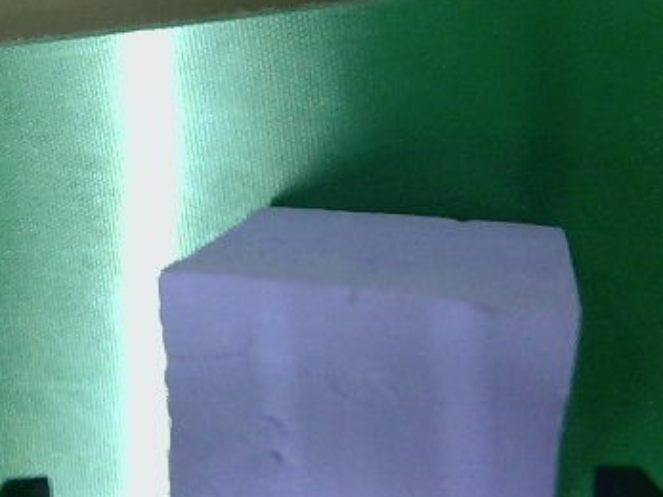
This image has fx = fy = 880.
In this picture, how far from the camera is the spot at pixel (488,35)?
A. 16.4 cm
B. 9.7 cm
A. 16.4 cm
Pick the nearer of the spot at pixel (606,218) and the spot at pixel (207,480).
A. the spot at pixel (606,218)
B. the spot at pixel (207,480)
B. the spot at pixel (207,480)
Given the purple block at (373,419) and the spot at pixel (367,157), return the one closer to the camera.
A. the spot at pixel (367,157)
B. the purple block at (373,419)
B. the purple block at (373,419)
